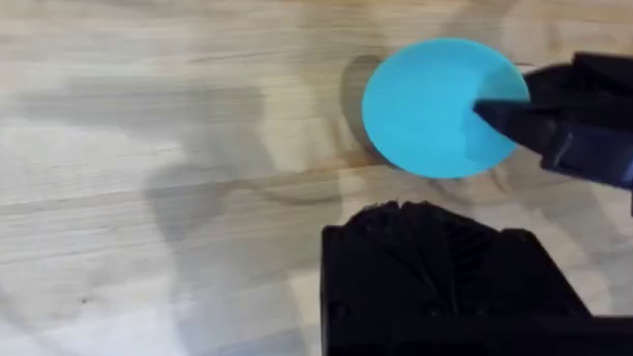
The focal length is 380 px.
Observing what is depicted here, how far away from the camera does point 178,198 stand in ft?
0.944

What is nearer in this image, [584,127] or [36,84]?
[584,127]

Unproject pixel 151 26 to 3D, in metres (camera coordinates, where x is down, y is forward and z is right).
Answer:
(-0.107, 0.268, -0.117)

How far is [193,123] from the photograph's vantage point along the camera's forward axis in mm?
286

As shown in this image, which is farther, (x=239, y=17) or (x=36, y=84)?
(x=239, y=17)

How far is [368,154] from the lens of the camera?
34.5 centimetres

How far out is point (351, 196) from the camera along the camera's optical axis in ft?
1.124

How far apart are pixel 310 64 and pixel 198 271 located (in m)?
0.191

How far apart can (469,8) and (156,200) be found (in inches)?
13.14

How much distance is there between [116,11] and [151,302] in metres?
0.211

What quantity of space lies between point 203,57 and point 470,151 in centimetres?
20.8

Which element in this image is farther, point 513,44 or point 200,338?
point 513,44

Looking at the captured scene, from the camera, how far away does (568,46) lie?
426 mm

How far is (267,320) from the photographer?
0.324m

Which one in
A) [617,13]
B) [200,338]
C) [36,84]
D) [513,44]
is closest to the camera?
[36,84]

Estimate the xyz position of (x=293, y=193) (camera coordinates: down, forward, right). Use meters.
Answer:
(0.013, 0.321, -0.020)

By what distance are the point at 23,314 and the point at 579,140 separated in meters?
0.368

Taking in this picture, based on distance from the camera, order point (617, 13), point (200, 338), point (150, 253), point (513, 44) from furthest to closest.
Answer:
1. point (617, 13)
2. point (513, 44)
3. point (200, 338)
4. point (150, 253)

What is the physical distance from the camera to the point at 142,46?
0.267 metres

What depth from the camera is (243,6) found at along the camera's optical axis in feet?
0.952

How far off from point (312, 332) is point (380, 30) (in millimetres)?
276

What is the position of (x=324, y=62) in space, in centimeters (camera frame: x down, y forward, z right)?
(-9.7, 32.0, 0.7)

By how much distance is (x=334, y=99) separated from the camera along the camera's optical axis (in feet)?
1.071
